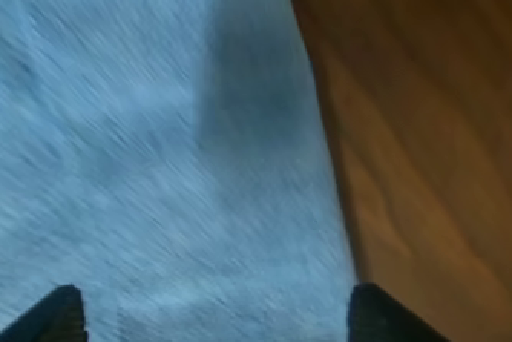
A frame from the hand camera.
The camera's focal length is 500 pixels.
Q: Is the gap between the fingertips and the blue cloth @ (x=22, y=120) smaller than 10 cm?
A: Yes
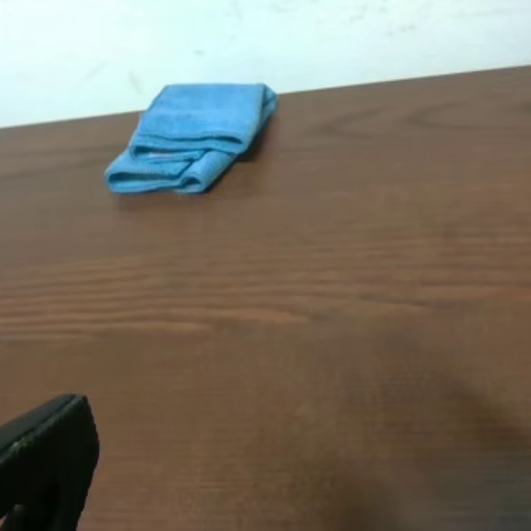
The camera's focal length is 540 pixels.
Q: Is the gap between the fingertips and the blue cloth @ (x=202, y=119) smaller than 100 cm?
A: Yes
